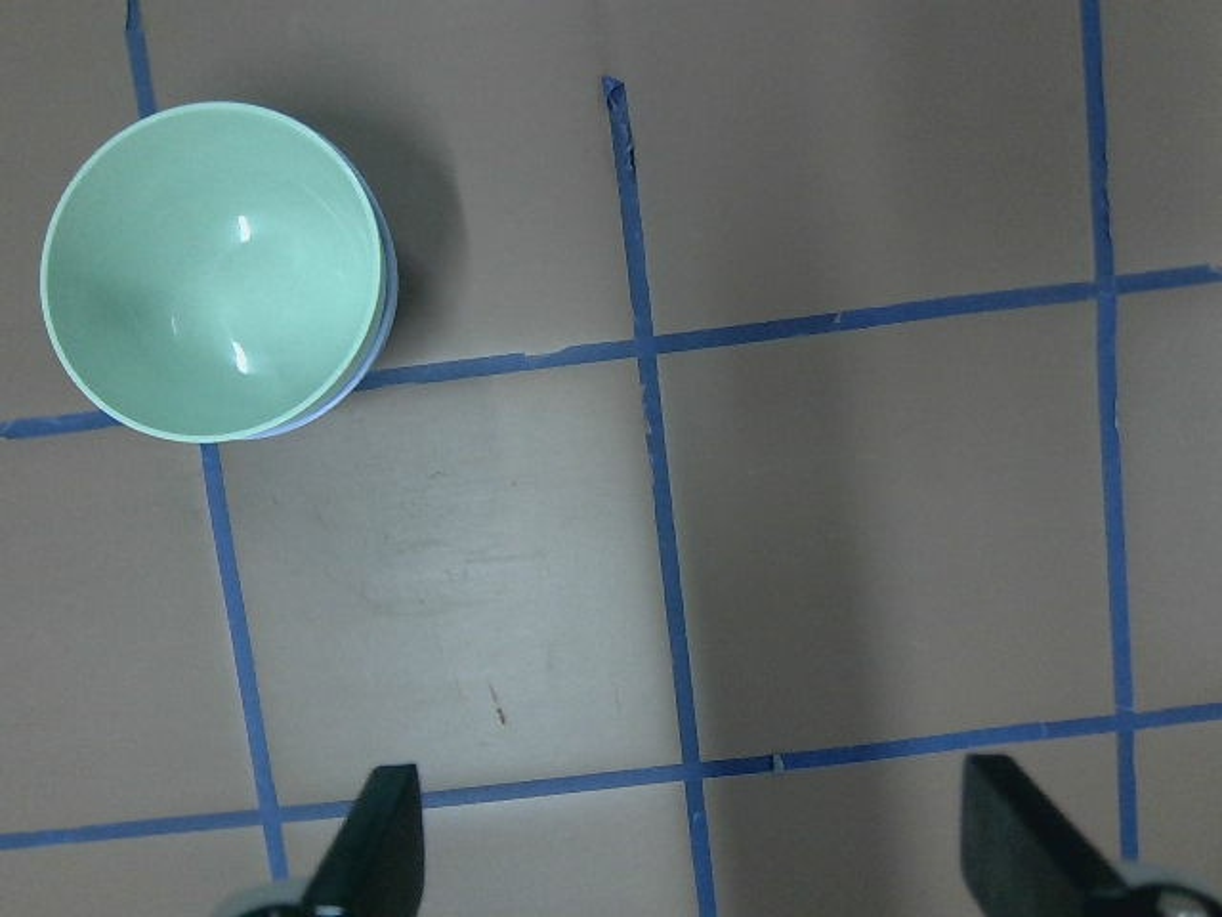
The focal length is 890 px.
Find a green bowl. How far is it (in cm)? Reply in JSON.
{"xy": [209, 268], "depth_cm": 44.7}
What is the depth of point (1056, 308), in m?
0.459
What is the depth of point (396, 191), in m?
0.456
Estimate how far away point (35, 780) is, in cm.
49.8
